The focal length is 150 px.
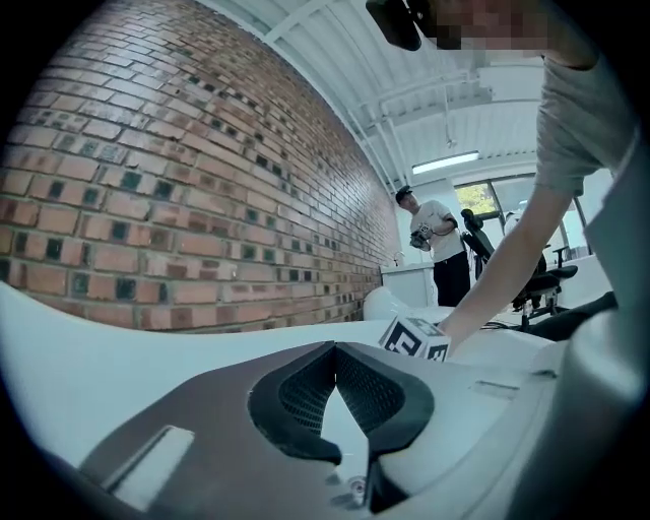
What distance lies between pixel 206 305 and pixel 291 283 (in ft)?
0.943

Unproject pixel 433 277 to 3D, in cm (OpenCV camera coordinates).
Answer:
(93.4, 15.6, 119.6)

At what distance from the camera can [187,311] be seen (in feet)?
0.874

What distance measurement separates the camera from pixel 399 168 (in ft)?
7.364

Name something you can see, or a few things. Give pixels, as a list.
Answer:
- brick wall (152, 203)
- person (432, 243)

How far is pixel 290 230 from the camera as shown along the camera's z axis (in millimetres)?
574

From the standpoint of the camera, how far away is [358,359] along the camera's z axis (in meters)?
0.079

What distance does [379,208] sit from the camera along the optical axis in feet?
6.007

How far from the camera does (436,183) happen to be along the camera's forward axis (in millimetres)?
2526

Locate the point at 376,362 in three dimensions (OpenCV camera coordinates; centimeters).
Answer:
(2.7, 5.6, 7.4)

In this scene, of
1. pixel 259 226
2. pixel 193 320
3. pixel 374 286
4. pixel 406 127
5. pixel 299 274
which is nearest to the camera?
pixel 193 320

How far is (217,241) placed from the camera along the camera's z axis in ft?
1.152

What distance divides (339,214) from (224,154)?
681 millimetres

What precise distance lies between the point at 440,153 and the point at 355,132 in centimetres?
163.4

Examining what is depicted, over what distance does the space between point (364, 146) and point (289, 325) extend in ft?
7.312

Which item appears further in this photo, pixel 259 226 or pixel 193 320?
pixel 259 226

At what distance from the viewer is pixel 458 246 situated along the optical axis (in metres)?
0.998

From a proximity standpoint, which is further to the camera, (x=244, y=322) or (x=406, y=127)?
(x=406, y=127)
